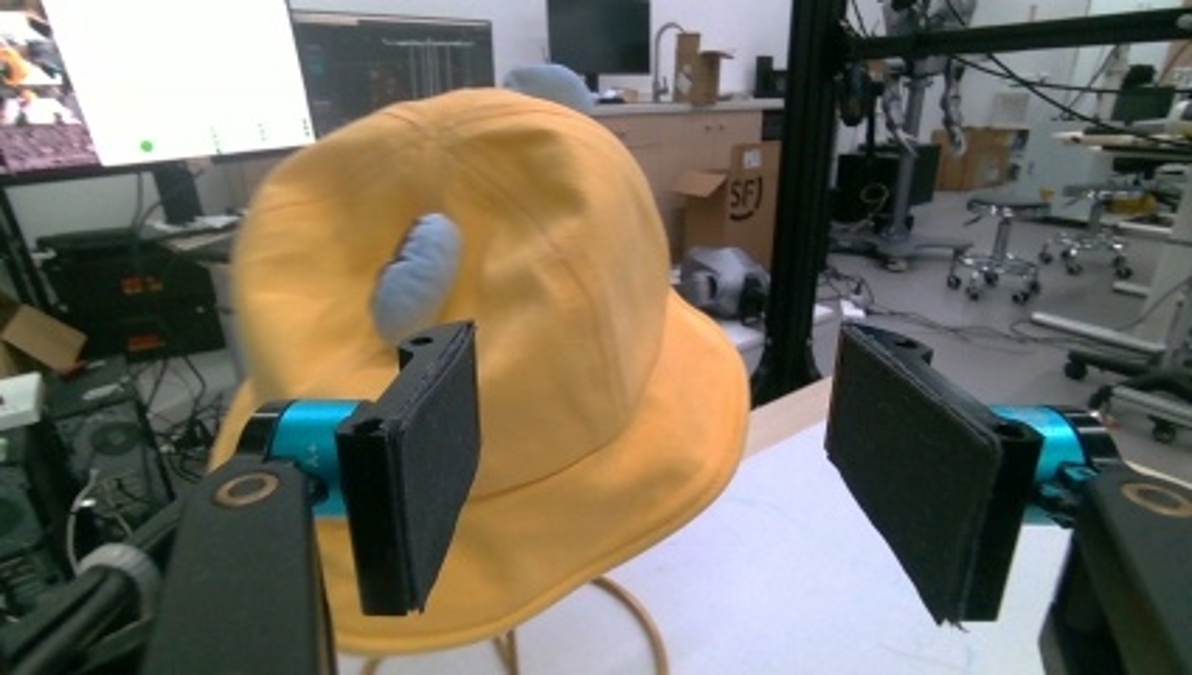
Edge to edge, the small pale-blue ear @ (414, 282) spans 0.018 m.
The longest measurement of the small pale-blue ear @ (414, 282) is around 0.039 m.
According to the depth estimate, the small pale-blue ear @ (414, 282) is 0.169 m from the camera.
